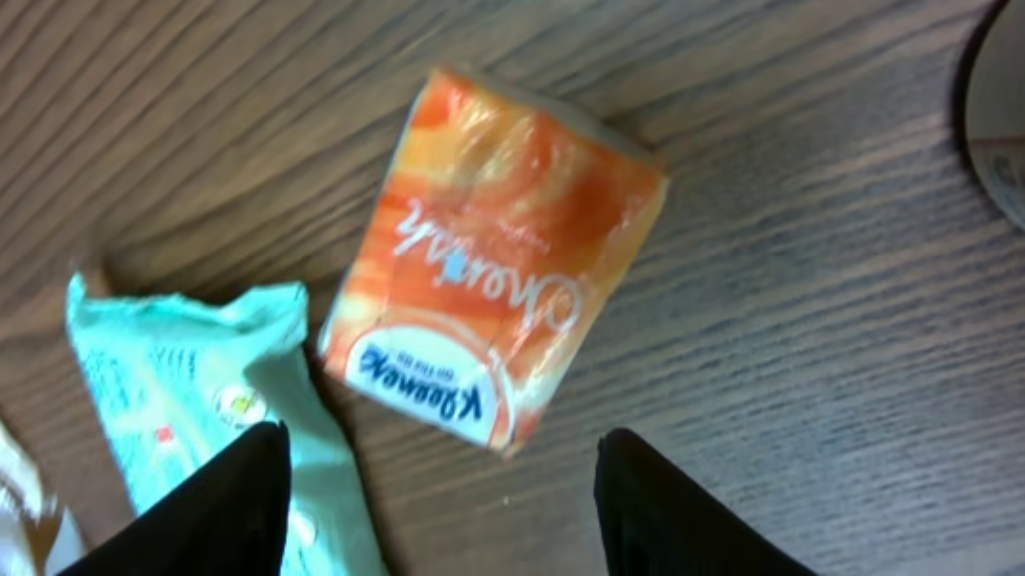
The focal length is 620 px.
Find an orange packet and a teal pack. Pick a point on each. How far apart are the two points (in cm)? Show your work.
Orange packet: pixel (520, 201), depth ~ 12.3 cm
Teal pack: pixel (193, 367), depth ~ 14.4 cm
Difference across the image ~ 8.3 cm
Depth difference = 14.4 - 12.3 = 2.1 cm
Straight-line distance = sqrt(difference across the image**2 + depth difference**2) = sqrt(8.3**2 + 2.1**2) = 8.6 cm
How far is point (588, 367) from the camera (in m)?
0.155
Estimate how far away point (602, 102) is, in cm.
13.9
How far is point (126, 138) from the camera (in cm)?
17.6
